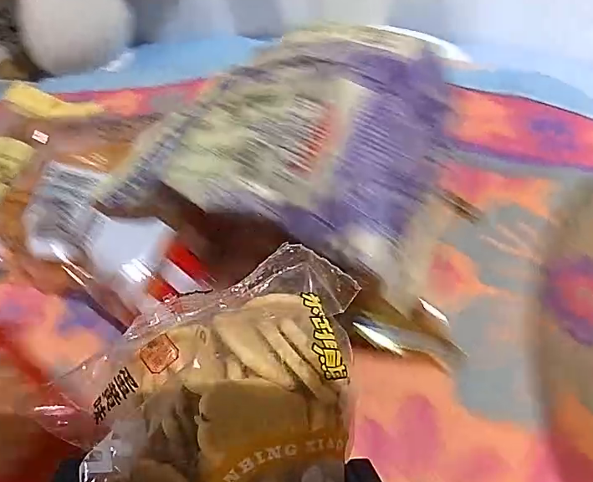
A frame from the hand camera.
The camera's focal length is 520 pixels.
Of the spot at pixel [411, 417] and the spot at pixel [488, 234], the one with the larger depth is the spot at pixel [488, 234].
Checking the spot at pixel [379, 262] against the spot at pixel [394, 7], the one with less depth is the spot at pixel [379, 262].
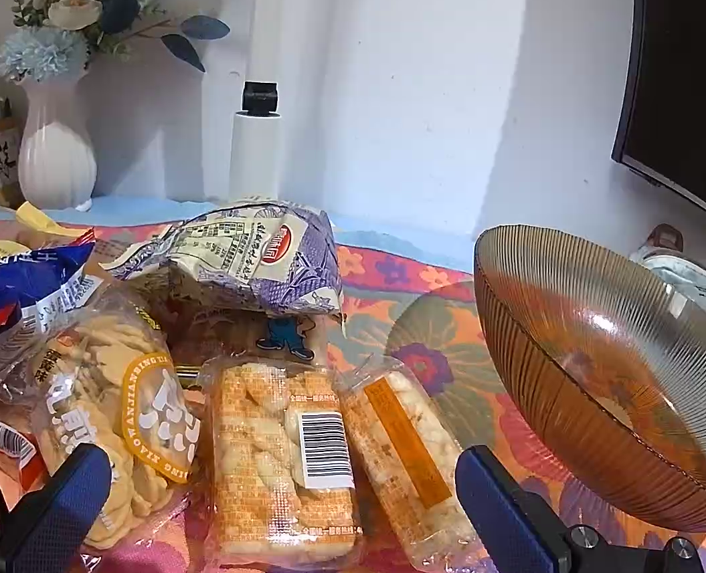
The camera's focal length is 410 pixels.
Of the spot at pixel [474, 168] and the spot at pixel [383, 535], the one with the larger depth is the spot at pixel [474, 168].
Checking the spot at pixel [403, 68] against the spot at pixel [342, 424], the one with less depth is the spot at pixel [342, 424].
